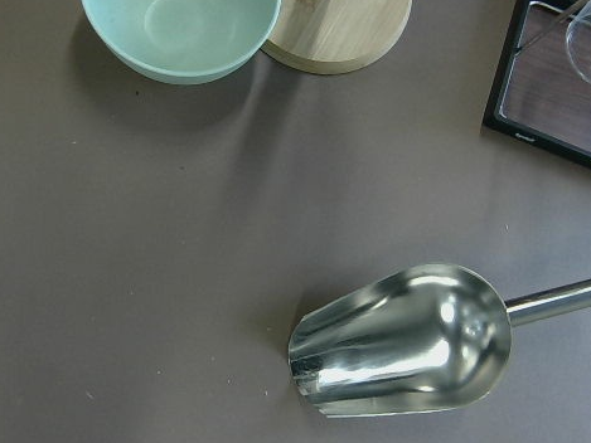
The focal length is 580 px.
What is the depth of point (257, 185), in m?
0.432
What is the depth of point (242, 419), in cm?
39.9
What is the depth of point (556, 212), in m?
0.466
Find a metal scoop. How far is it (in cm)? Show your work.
Location: (416, 342)
Edges: (458, 266), (467, 403)
Apparent size = √((467 − 458)² + (403 − 266)²) = 137 px
Actual size ≈ 9.2 cm
Distance from the camera = focal length × actual size / apparent size = 580 × 9.2 / 137 = 38.9 cm
